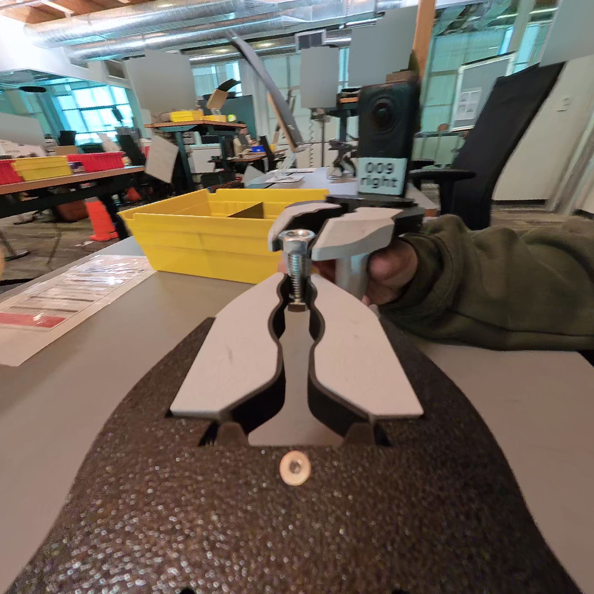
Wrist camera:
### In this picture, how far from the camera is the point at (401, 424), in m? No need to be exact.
about 0.06 m

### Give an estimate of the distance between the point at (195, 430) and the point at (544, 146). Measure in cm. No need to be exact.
about 451 cm

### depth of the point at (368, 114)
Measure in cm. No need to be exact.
about 19 cm

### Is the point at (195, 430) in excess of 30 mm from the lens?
yes

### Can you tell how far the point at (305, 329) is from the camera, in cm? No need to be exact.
about 28 cm

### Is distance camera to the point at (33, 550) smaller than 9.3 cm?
no

